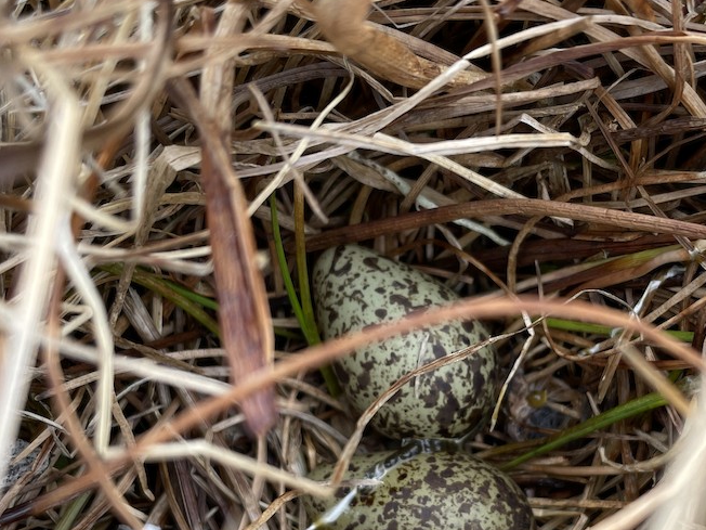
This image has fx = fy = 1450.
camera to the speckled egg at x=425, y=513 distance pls 218 millimetres, roughly.
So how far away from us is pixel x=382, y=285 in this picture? 223 millimetres or so.
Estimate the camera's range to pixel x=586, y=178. The depth is 224 millimetres.
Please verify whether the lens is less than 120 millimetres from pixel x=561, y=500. no
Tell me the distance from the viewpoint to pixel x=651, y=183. About 218 millimetres.
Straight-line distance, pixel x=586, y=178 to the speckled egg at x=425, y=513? ~57 millimetres
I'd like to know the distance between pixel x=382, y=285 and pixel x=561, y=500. That's roughly 46 millimetres.
